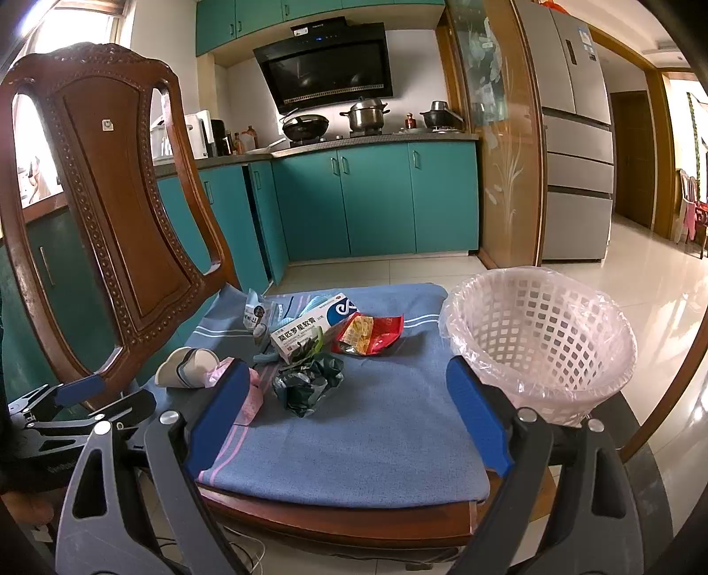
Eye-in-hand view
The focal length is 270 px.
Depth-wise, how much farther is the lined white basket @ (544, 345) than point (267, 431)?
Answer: It's 14.0 centimetres deeper.
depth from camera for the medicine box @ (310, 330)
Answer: 36.9 centimetres.
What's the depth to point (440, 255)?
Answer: Close to 170.2 centimetres.
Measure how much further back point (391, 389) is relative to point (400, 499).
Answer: Point (391, 389) is 11.9 centimetres farther back.
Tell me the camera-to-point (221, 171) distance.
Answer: 104.2 centimetres or so.
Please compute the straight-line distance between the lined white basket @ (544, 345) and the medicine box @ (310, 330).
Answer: Looks like 40.7 centimetres.
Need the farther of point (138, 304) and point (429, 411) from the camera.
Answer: I think point (138, 304).
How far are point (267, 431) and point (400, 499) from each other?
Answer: About 15.5 centimetres, straight-line.
